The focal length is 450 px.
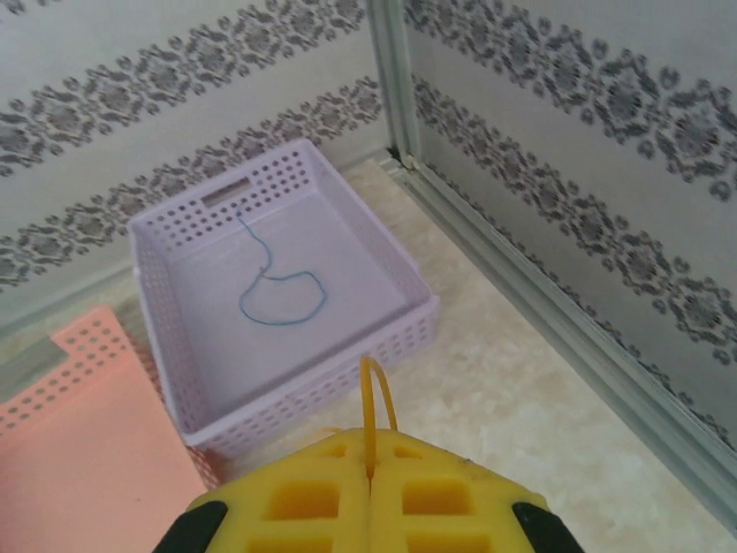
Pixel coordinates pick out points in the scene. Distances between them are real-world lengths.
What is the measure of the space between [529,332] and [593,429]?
0.11 meters

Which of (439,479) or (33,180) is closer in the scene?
(439,479)

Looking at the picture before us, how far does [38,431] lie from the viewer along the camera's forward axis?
48.6 centimetres

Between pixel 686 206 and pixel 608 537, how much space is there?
25.0cm

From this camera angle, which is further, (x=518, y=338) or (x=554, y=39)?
(x=518, y=338)

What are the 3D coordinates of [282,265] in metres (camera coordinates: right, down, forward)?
(-0.109, -0.020, 0.572)

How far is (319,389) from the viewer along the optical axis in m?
0.41

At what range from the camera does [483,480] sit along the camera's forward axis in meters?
0.07

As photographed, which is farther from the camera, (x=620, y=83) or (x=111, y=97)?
(x=111, y=97)

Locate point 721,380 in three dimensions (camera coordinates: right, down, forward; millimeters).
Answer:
(290, 82, 368)

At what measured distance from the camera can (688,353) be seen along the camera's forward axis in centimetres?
38.9

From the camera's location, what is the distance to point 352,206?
0.53 metres

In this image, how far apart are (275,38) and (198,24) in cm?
9.1

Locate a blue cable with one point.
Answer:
(282, 302)

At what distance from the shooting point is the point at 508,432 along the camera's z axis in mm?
397

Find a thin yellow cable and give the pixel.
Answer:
(374, 392)

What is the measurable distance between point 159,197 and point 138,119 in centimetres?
10.9

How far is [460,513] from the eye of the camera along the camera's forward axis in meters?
0.07

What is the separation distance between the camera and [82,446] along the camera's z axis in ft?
1.53
